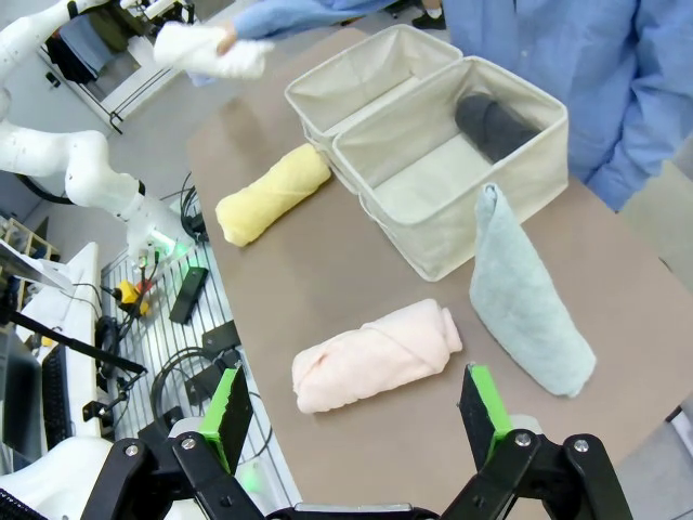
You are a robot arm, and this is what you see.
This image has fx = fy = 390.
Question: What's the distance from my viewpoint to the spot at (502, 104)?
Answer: 55.6 cm.

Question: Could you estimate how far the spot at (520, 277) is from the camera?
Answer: 36.6 cm.

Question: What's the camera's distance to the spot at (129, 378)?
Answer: 88.9 cm.

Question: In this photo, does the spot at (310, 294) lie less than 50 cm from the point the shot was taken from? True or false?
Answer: False.

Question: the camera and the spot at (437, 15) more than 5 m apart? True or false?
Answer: False.

